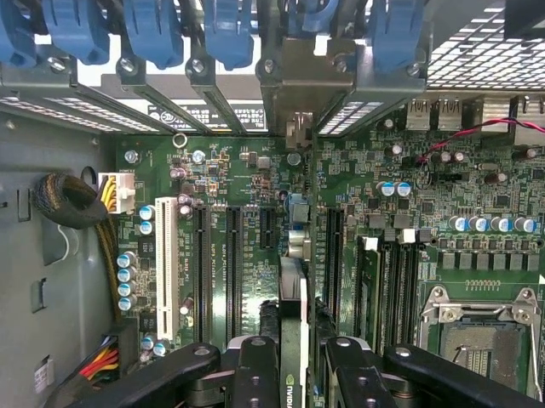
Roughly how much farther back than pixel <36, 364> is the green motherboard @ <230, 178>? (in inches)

2.1

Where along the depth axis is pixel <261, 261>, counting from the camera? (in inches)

8.3

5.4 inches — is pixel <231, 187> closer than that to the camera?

no

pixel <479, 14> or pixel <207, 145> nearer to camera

pixel <479, 14>

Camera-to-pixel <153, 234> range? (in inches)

8.2

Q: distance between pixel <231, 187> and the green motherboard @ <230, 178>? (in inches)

0.2

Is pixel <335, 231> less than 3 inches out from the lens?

no

